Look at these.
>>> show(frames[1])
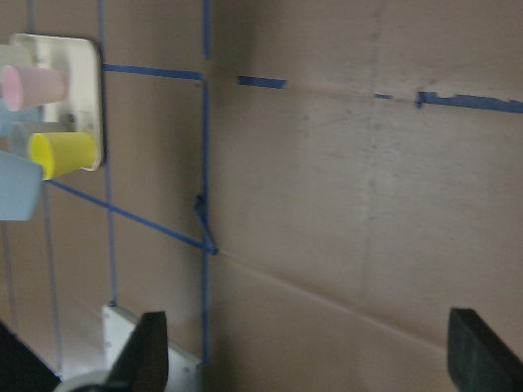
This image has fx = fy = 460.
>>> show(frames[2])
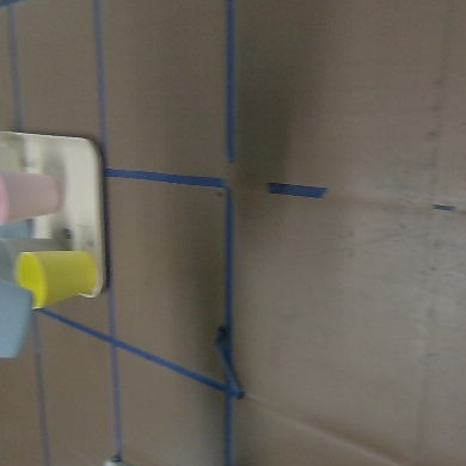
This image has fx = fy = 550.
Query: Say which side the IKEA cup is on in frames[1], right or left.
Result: left
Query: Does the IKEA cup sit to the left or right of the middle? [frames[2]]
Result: left
